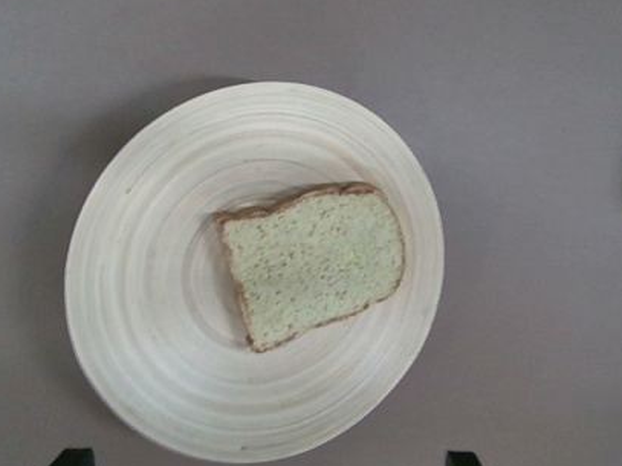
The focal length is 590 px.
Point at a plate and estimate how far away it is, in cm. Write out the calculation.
Location: (152, 301)
Opposite edges: (254, 83), (254, 460)
Size in pixels = 460 - 83 = 377 px
True size ~ 30.7 cm
Distance from the camera = focal length * true size / size in pixels = 590 * 30.7 / 377 = 48.0 cm
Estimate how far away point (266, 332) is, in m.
0.49
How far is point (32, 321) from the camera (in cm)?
43.6
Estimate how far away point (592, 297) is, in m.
0.66
